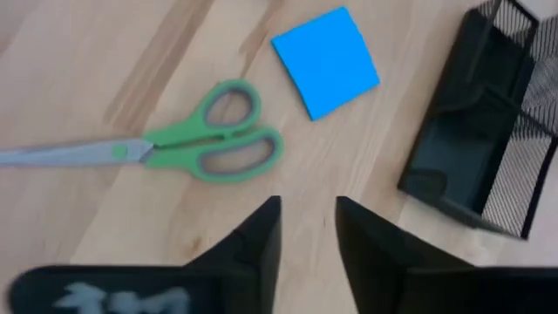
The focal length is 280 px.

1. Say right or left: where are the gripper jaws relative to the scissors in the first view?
right
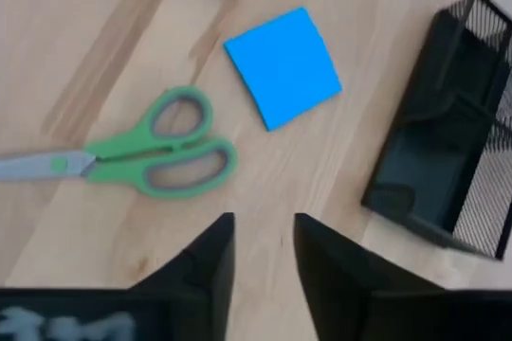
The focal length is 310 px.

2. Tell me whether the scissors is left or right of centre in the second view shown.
left
